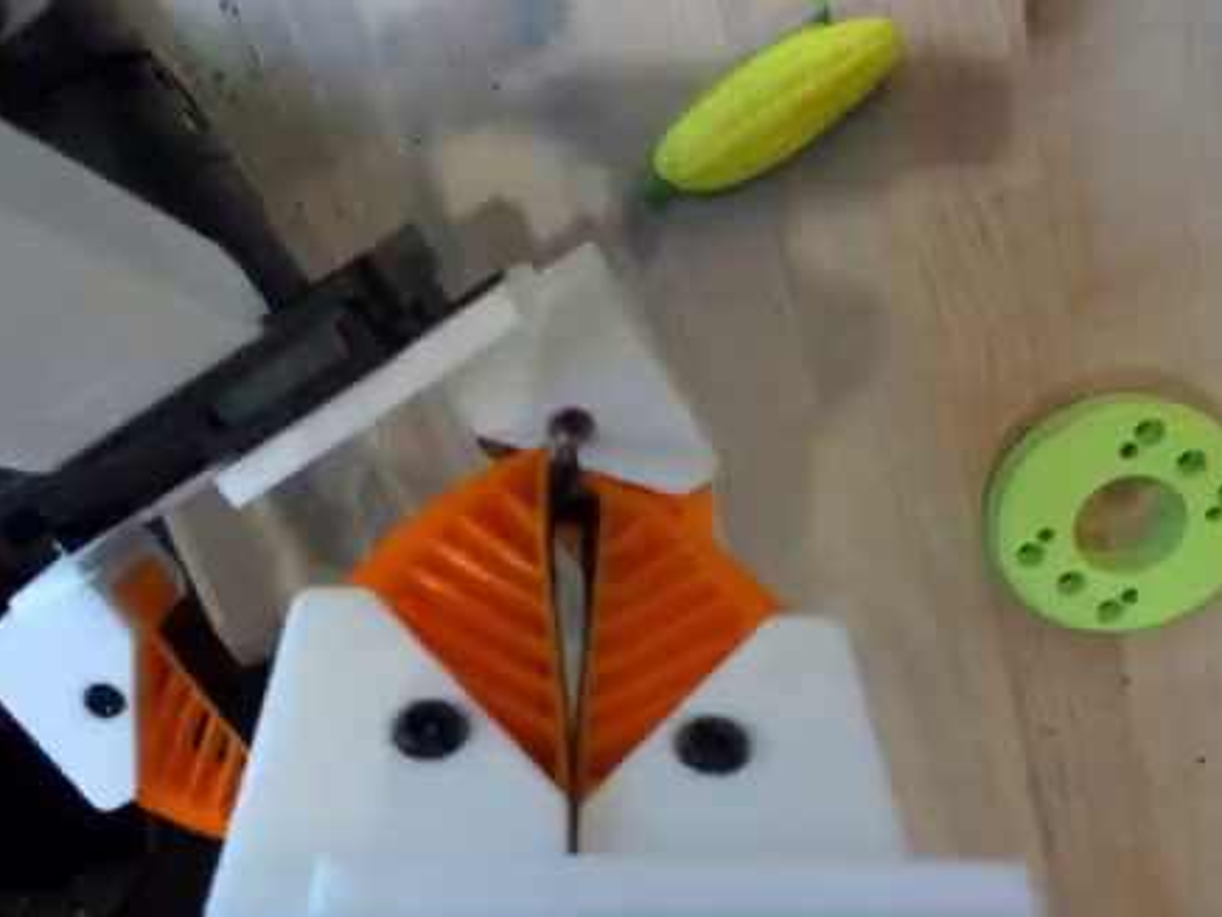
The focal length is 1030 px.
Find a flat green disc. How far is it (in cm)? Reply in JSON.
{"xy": [1119, 511], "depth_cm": 38.0}
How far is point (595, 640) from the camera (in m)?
0.167
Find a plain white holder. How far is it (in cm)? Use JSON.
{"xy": [601, 335], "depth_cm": 20.6}
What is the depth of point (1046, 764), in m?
0.422
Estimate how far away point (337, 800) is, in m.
0.130
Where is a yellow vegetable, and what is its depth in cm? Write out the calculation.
Pixel: (774, 102)
Opposite edges: (734, 64), (801, 151)
Size in the image = √((801 - 734)² + (151 - 64)²) = 110 px
Actual size ≈ 3.4 cm
Depth = focal length × actual size / size in the image = 1030 × 3.4 / 110 = 31.8 cm
